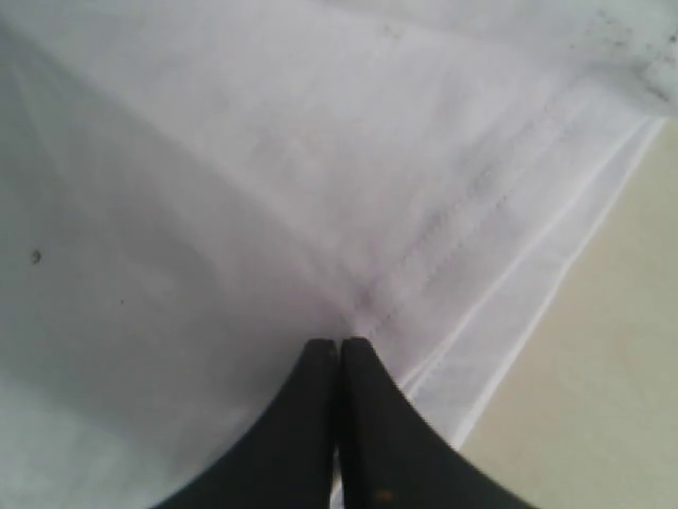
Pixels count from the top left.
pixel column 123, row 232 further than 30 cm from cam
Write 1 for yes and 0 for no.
0

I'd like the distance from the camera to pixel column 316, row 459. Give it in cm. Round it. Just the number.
7

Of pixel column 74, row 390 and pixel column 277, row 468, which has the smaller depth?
pixel column 277, row 468

